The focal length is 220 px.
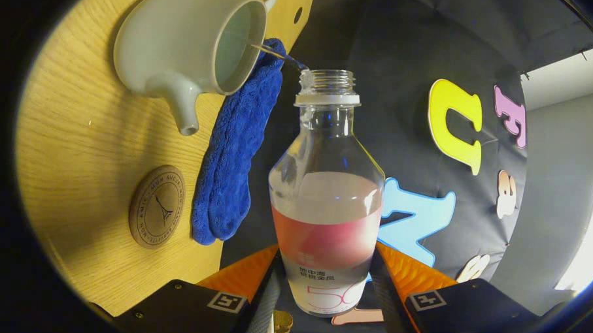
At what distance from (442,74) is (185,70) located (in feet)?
2.735

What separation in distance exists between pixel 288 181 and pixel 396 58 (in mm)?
694

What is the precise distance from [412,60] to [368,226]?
0.735m

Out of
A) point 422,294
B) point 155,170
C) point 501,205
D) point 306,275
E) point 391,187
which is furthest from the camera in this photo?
point 501,205

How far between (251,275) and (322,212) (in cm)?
5.9

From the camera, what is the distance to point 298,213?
8.5cm

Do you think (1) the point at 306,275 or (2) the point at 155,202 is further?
(2) the point at 155,202

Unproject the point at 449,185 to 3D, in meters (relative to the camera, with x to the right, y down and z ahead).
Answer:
(0.483, 0.077, 0.538)

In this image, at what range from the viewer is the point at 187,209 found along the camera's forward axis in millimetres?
205

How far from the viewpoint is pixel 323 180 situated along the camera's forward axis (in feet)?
0.275

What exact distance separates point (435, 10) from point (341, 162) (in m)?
1.213

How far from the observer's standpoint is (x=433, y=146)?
1.773ft

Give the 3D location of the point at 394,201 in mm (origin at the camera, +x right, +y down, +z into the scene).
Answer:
(258, 110, 508)

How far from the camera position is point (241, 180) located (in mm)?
296

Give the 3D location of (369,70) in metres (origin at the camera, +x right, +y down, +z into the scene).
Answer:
(0.215, -0.331, 0.546)

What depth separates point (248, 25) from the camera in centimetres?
9.6

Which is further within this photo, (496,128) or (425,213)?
(496,128)

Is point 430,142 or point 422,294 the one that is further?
point 430,142

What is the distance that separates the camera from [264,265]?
10.7cm

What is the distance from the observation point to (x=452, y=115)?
1.840 feet

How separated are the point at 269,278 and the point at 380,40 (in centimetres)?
77.0

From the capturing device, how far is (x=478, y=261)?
0.556m

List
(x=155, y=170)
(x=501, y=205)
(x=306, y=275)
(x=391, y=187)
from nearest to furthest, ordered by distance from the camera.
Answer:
1. (x=306, y=275)
2. (x=155, y=170)
3. (x=391, y=187)
4. (x=501, y=205)
